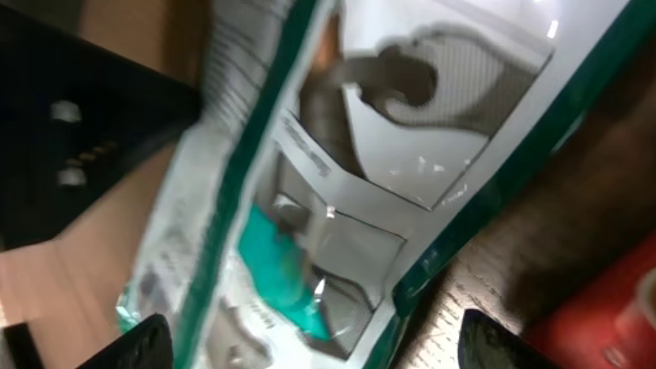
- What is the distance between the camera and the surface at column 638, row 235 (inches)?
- Roughly 3.3 in.
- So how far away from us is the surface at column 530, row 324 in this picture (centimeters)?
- Close to 9.8 cm.
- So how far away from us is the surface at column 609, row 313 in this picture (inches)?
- About 3.2 in from the camera.
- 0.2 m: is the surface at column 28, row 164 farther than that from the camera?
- no
